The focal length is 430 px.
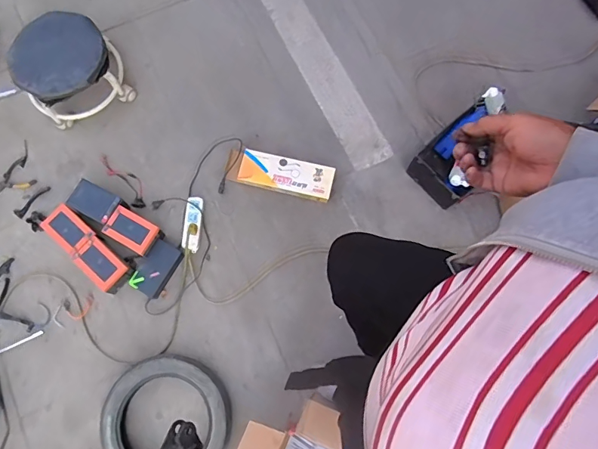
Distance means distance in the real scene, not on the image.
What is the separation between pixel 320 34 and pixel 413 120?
0.489 meters

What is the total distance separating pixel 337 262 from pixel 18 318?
3.471 ft

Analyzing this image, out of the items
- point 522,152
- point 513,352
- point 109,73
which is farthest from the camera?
point 109,73

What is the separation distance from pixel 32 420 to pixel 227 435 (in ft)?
1.888

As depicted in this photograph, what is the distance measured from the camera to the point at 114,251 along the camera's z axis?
1298 millimetres

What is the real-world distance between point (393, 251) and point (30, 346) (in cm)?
112.9

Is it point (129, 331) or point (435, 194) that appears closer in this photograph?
point (129, 331)

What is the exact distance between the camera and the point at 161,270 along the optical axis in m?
1.305

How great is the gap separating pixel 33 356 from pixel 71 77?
33.76 inches

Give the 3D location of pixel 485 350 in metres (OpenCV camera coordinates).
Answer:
(0.094, 0.064, 0.227)

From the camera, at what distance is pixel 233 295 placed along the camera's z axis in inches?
52.06

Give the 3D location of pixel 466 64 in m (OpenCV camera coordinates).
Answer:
(0.635, -0.613, 1.711)

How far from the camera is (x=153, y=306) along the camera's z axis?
1.281 metres

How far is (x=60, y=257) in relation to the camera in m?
1.291

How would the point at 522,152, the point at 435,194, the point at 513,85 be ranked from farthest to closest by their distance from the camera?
the point at 513,85
the point at 435,194
the point at 522,152

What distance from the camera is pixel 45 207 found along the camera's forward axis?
1.342 meters

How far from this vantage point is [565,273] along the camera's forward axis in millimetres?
223

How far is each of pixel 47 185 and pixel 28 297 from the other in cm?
37.7

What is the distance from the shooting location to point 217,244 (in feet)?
4.503

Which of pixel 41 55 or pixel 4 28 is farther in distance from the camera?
pixel 4 28

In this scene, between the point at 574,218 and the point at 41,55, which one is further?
the point at 41,55

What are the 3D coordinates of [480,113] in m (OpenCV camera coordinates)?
(0.572, -0.354, 1.423)

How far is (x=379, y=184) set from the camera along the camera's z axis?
150.4 centimetres
